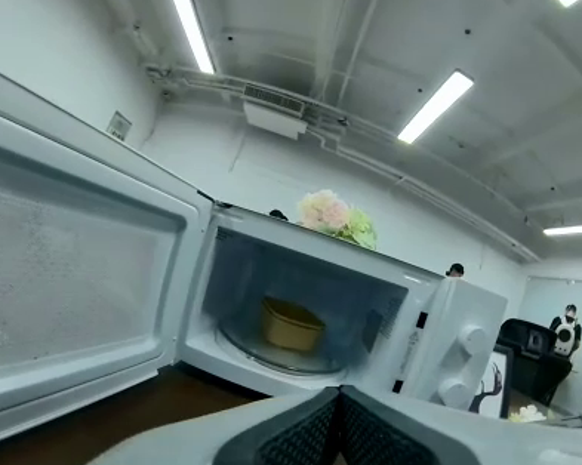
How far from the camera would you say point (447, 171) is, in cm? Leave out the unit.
326.5
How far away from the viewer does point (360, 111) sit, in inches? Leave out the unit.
133.3
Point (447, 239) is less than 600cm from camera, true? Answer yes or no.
yes
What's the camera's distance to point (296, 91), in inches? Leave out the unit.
131.3
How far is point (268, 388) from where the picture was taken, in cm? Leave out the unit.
26.9
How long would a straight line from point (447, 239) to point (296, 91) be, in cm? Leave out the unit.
354.9
